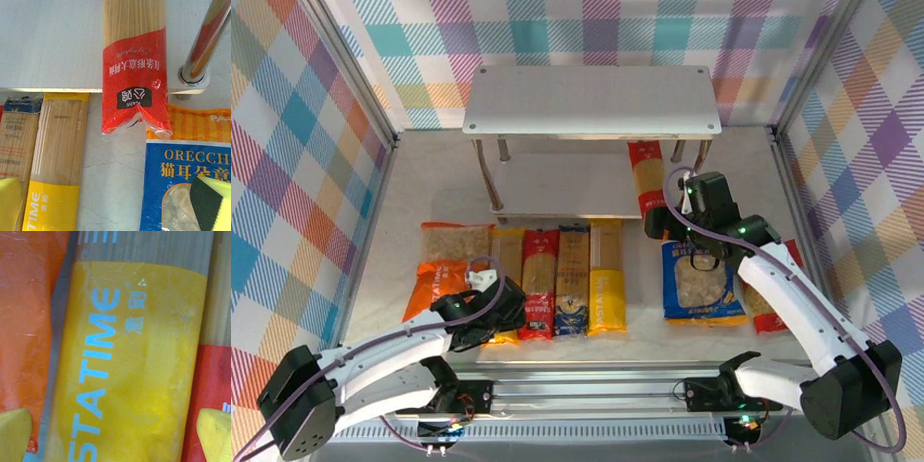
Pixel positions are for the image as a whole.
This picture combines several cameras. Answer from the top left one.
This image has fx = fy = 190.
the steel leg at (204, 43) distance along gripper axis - 0.093 metres.
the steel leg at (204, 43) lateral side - Right.
